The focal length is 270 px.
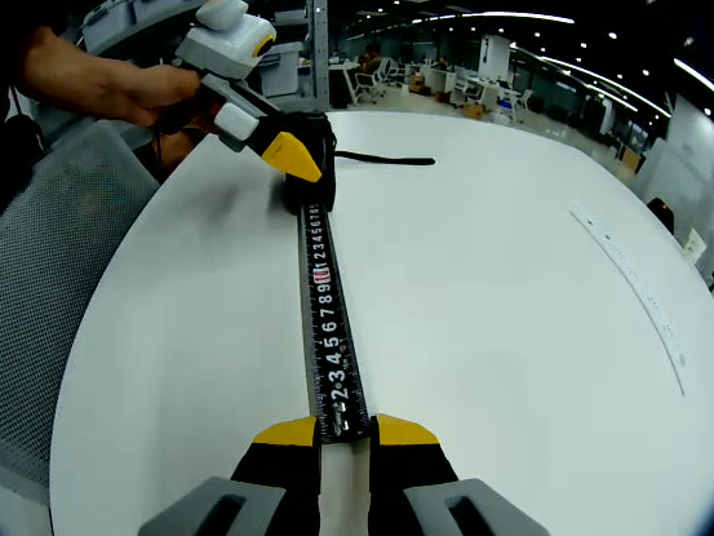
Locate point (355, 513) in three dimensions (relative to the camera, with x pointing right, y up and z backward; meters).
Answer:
(0.001, -0.113, -0.089)

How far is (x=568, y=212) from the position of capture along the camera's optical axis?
296 millimetres

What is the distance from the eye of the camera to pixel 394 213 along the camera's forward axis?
253mm

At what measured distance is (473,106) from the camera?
3.455 m

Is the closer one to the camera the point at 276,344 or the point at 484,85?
the point at 276,344

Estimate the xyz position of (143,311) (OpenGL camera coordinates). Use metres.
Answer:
(-0.165, -0.032, -0.163)

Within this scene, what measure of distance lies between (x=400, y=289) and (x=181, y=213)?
0.250 metres

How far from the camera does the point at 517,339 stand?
160 millimetres

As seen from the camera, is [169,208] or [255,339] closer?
[255,339]

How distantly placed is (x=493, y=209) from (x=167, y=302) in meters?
0.325

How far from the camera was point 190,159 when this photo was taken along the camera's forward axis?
0.383 metres

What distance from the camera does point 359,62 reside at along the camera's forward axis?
3.413 m

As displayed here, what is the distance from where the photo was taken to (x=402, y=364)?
0.148 meters

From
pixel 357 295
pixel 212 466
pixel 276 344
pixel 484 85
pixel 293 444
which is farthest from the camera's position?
pixel 484 85

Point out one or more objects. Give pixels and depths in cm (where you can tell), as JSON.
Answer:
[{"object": "case", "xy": [327, 190], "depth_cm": 23.4}, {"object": "numbered blade", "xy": [324, 315], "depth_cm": 15.4}, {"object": "grey mesh chair", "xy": [35, 291]}]

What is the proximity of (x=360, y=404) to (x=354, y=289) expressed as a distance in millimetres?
87

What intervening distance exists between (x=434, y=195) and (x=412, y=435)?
0.251 m

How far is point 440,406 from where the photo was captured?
130 millimetres
